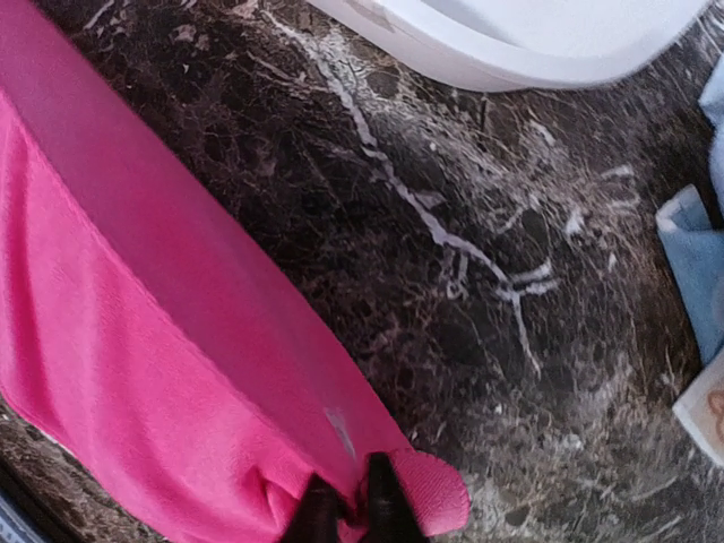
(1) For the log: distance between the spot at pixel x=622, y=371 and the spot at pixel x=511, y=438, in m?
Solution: 0.074
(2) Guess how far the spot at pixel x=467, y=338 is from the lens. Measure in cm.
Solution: 17.5
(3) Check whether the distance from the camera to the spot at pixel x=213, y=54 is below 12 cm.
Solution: Nope.
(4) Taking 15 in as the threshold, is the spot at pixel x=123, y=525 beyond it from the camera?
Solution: Nope.
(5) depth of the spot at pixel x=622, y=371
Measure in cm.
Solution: 17.4
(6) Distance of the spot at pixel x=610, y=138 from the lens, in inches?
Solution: 6.4
